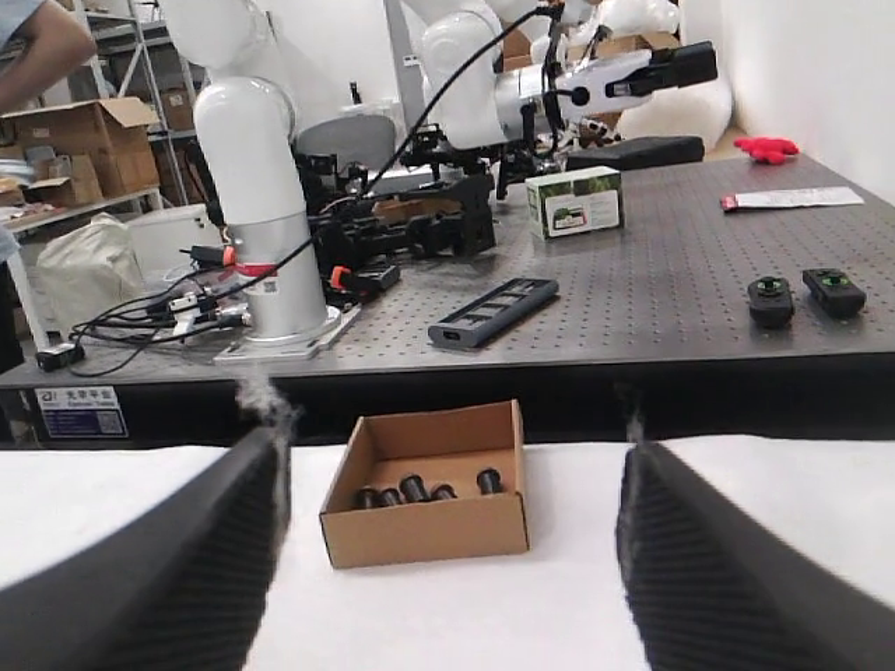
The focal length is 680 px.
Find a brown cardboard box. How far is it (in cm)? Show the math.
Location: (175, 101)
Edges: (173, 90), (183, 130)
Size in pixels = √((183 − 173)² + (130 − 90)²) = 41 px
Real size ≈ 31.1 cm
Depth = focal length × real size / size in pixels = 680 × 31.1 / 41 = 515.8 cm
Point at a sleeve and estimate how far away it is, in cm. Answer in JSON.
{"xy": [10, 24], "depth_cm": 115.0}
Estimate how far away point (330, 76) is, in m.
6.591
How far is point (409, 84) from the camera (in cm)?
648.1
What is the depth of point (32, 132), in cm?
377.5
